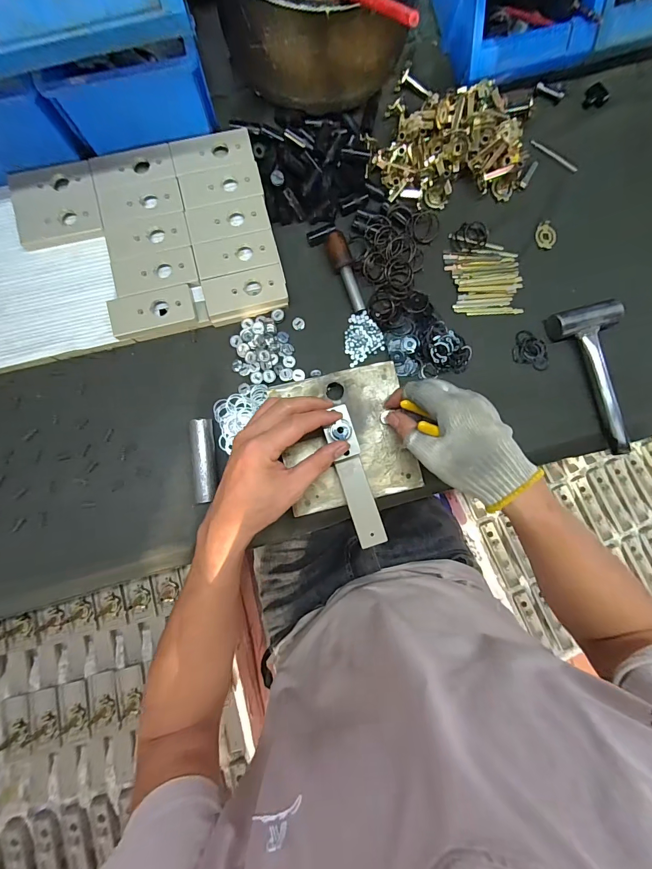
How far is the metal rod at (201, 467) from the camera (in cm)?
42.3
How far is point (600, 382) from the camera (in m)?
0.42
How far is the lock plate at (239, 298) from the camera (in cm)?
42.7
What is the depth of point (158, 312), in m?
0.41
